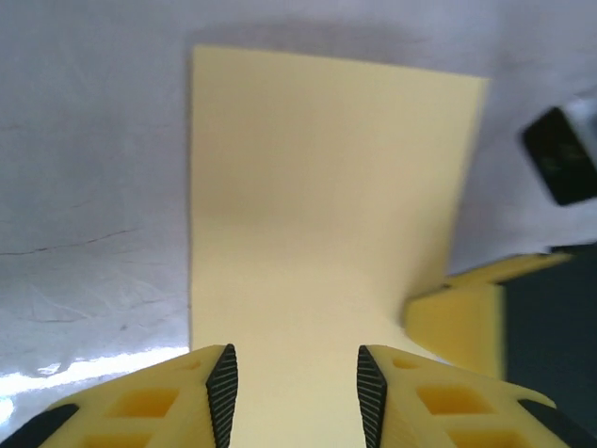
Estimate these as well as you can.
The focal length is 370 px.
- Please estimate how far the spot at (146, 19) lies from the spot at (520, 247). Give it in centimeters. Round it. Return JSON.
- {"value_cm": 24}
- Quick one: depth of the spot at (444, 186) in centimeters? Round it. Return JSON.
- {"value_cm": 19}
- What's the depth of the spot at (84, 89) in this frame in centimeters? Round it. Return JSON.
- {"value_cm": 10}
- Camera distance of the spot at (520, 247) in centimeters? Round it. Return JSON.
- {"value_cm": 24}
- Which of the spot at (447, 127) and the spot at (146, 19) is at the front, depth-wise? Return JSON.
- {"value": "spot at (146, 19)"}
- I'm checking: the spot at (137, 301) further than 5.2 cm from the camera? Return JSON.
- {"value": true}
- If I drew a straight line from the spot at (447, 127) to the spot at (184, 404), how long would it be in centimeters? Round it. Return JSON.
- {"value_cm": 17}
